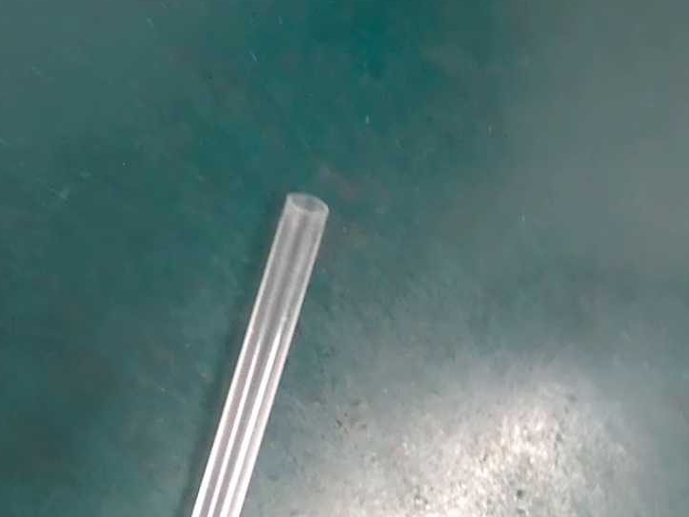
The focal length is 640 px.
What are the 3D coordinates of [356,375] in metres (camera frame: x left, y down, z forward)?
(-0.002, 0.040, 0.234)

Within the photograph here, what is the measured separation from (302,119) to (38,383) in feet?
0.434

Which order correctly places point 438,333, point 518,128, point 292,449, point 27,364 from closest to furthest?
point 27,364 → point 292,449 → point 438,333 → point 518,128

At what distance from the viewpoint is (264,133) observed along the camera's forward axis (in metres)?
0.242

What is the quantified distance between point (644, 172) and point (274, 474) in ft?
0.629

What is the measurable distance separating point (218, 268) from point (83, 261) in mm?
47

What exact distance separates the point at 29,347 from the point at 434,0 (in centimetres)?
20.2

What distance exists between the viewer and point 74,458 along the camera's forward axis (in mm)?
193

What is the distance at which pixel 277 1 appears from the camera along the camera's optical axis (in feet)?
0.837

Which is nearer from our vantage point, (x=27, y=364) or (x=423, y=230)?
(x=27, y=364)

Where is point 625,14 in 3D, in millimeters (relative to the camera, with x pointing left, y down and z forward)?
(-111, -93, 310)

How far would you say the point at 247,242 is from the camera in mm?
230

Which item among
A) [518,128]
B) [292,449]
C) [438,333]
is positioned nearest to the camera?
[292,449]

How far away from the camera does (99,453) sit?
0.196 m

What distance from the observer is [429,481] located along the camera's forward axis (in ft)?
0.774

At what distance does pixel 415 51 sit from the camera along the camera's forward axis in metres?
0.272

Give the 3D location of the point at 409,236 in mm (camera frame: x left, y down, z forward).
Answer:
(-22, -7, 253)

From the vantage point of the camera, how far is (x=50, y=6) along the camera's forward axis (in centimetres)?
22.3

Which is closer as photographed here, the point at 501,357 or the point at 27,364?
the point at 27,364

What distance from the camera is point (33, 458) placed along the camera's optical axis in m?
0.188

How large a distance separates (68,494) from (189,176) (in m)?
0.112

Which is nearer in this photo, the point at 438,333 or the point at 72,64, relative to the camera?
the point at 72,64

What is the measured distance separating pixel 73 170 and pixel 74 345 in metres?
0.058
